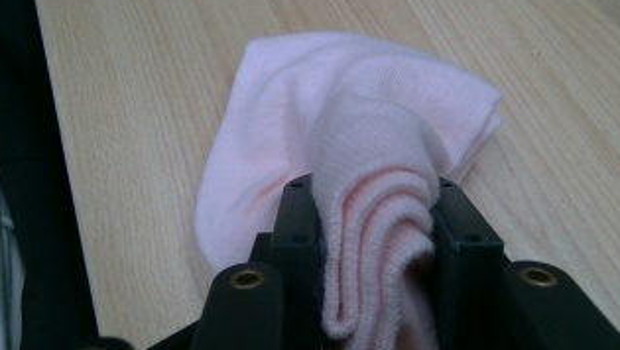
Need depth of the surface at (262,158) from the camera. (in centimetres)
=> 11.3
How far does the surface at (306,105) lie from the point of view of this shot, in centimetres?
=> 11.3
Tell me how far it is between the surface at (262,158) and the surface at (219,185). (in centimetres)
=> 1.3
